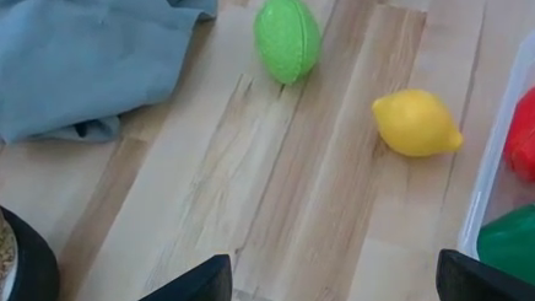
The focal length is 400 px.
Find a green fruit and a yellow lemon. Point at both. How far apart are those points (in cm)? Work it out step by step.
Green fruit: pixel (287, 37), depth ~ 28.1 cm
Yellow lemon: pixel (419, 129), depth ~ 25.0 cm
Offset in the image plane ~ 10.9 cm
Depth offset = 28.1 - 25.0 = 3.1 cm
Total distance = sqrt(offset in the image plane**2 + depth offset**2) = sqrt(10.9**2 + 3.1**2) = 11.3 cm
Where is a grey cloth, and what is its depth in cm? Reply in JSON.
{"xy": [80, 37], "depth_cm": 29.0}
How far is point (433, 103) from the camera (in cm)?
25.2
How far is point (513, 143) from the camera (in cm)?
24.3
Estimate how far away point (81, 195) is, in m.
0.296
